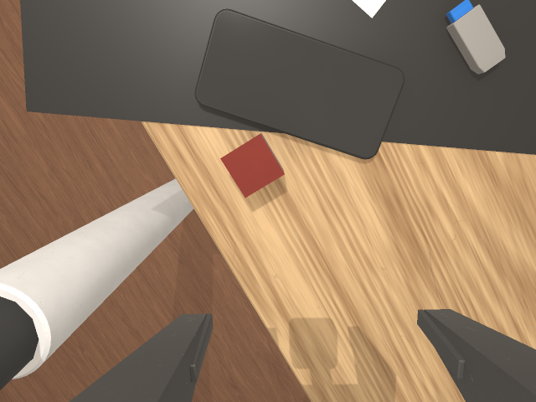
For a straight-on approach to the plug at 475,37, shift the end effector 13.2 centimeters right and 11.3 centimeters up.
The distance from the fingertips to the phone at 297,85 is 20.0 centimeters.
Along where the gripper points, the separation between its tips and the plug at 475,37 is 18.0 centimeters.
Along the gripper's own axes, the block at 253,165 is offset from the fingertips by 2.5 centimeters left, 2.5 centimeters up and 15.9 centimeters forward.
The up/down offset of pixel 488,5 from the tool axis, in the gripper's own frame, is 13.7 centimeters up.
